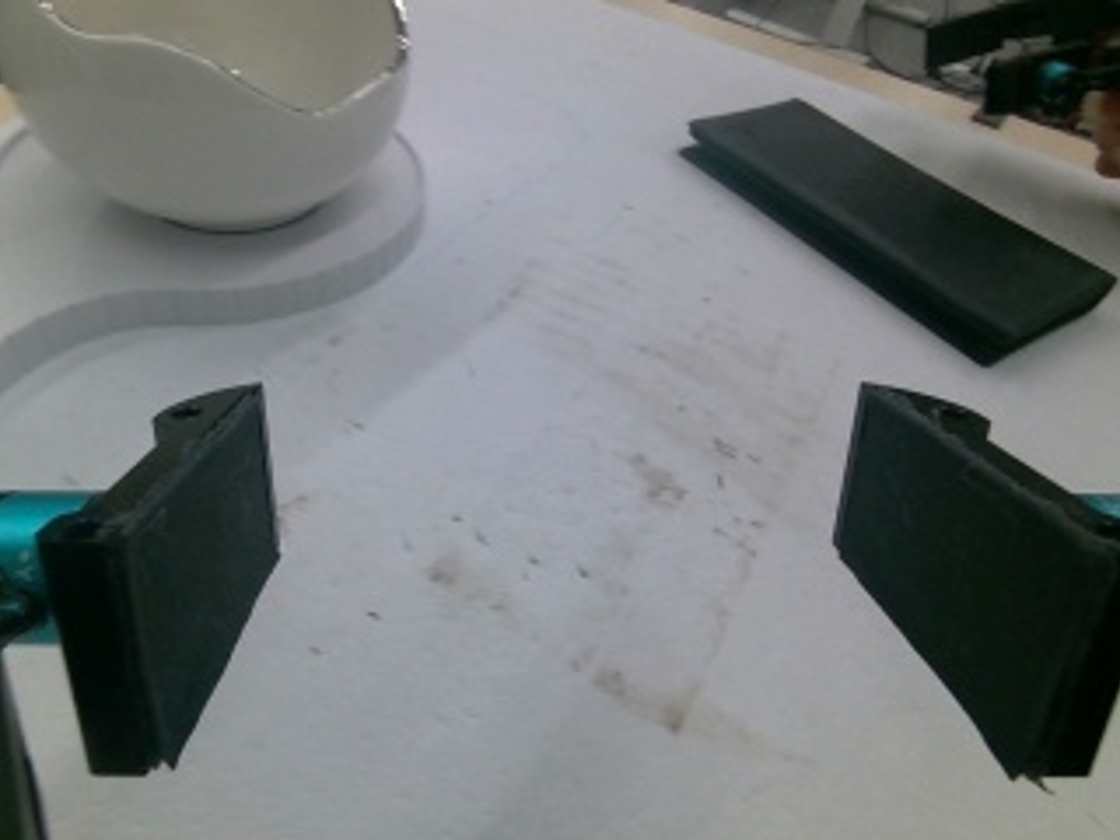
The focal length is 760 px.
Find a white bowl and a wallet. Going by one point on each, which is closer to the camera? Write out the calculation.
White bowl: at (215, 106), depth: about 21.8 cm
Wallet: at (988, 281), depth: about 32.0 cm
Depths: 21.8 < 32.0
Closer to the camera: white bowl
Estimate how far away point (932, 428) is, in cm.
8.9
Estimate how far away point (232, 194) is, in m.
0.246
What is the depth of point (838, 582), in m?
0.221
